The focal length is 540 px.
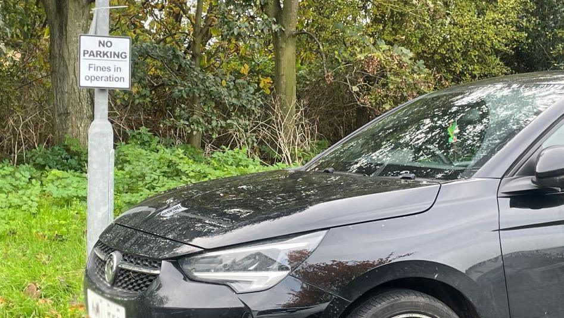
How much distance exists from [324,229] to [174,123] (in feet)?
27.2

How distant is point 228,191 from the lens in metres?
2.79

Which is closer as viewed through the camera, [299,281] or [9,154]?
[299,281]

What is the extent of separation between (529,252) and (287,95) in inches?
340

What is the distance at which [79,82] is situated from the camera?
3.72m

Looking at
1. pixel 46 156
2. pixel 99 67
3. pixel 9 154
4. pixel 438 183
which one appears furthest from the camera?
pixel 9 154

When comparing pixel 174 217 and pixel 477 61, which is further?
pixel 477 61

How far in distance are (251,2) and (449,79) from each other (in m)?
7.15

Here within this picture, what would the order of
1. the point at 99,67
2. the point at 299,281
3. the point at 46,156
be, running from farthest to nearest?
the point at 46,156
the point at 99,67
the point at 299,281

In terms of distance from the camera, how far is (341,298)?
2020 millimetres

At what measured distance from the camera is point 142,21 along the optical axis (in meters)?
10.9

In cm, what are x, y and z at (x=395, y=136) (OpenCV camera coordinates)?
(67, -13, 320)

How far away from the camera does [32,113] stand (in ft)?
35.0

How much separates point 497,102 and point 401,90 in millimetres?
7564

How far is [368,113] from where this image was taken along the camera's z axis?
12.1 metres

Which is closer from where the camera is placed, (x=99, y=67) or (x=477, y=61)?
(x=99, y=67)

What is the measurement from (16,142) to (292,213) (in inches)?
369

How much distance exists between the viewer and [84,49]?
3686 mm

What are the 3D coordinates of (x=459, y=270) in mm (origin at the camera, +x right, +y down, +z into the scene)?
(700, 439, 2145)

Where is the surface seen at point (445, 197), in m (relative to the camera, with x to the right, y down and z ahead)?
(0.68, 0.16, 2.28)

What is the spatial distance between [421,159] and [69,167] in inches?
275

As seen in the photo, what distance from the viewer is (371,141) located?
3.37 meters

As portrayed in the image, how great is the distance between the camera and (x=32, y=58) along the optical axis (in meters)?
11.3
